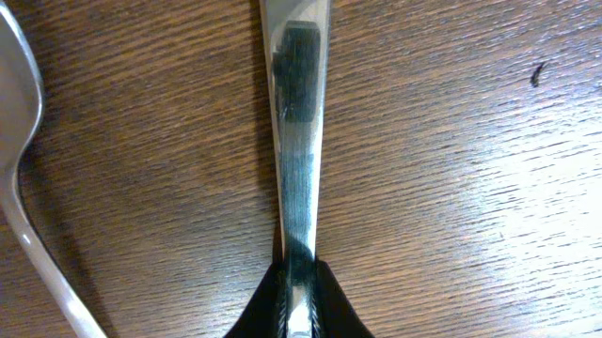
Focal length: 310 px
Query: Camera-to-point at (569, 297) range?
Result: ~4.2 inches
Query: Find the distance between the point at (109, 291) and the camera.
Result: ~3.9 inches
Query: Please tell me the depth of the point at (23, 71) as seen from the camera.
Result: ~2.9 inches
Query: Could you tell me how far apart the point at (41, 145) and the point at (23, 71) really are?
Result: ~0.7 inches
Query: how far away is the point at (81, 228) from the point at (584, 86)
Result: ~5.8 inches
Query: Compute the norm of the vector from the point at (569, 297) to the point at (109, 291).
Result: ~6.2 inches
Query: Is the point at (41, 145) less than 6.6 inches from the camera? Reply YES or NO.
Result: YES
